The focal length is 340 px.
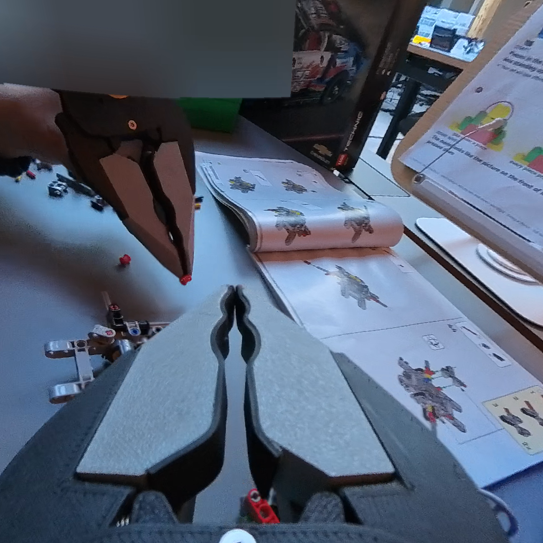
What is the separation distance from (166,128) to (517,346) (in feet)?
1.25

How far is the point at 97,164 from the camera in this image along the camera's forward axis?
0.749ft

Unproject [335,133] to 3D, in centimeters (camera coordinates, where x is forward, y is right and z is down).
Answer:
(60.9, 9.9, -21.8)

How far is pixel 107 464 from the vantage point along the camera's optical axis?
5.8cm

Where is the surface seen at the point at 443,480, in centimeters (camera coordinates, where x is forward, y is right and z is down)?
(6.2, 3.2, 4.0)

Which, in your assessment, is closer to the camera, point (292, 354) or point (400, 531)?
point (400, 531)

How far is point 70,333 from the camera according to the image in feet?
0.73

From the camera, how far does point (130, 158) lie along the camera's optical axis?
260 millimetres

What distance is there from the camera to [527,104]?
1.368ft

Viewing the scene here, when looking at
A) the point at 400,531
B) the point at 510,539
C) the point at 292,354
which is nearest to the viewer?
the point at 400,531

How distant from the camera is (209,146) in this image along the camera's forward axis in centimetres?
58.4

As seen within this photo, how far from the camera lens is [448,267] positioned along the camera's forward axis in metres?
0.46

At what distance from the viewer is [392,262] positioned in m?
0.41

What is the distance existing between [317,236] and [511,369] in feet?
0.71

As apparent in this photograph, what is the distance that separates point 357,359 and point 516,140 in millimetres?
308

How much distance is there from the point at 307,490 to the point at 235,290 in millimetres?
79

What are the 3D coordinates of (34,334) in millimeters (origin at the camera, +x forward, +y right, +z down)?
(213, -165, 44)

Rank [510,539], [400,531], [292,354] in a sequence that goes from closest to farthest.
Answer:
[400,531]
[292,354]
[510,539]

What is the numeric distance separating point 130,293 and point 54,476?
9.09 inches

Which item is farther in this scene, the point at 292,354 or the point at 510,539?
the point at 510,539

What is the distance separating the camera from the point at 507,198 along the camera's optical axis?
0.39m

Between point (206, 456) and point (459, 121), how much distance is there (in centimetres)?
50.1
